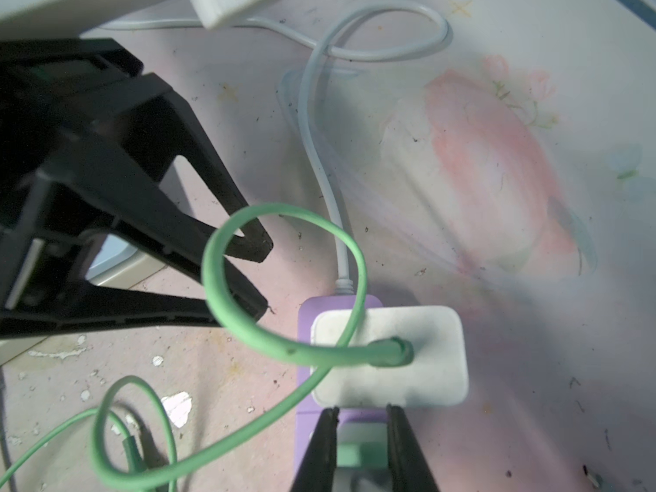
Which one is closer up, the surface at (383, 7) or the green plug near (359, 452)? Should be the green plug near (359, 452).
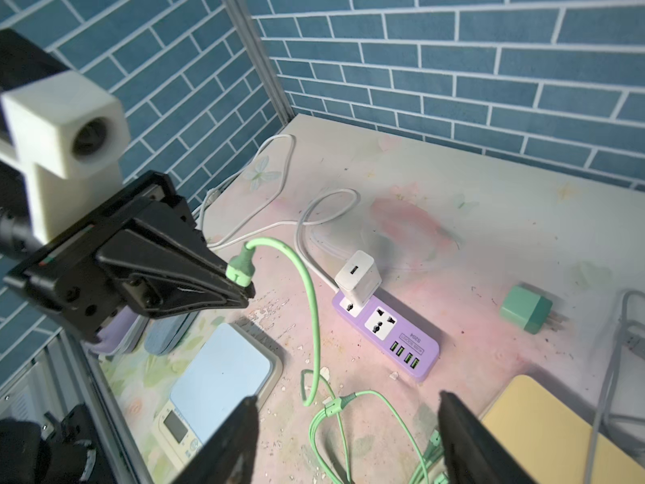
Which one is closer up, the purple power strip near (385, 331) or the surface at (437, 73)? Should be the purple power strip near (385, 331).
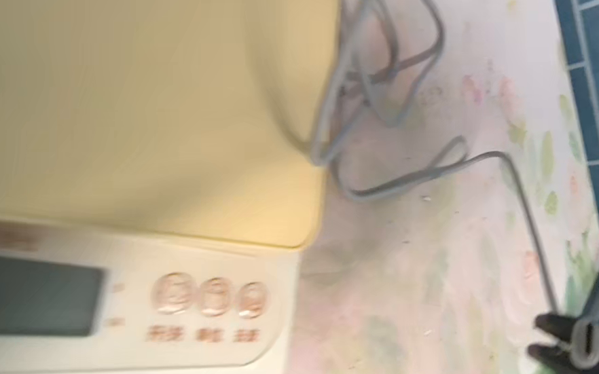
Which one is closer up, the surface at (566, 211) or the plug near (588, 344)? Should be the plug near (588, 344).
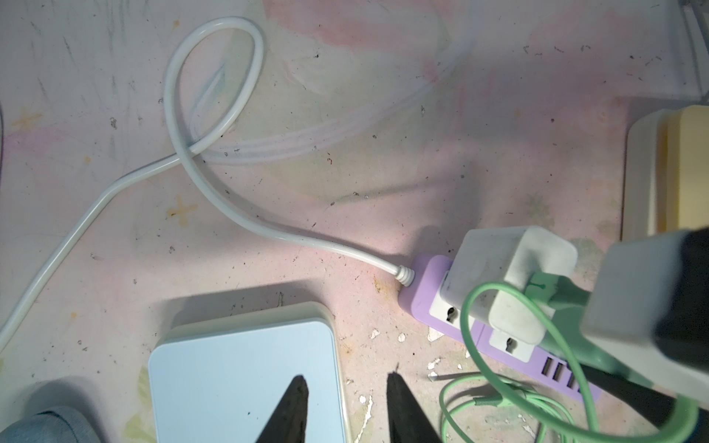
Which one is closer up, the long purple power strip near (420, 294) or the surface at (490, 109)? Should be the long purple power strip near (420, 294).
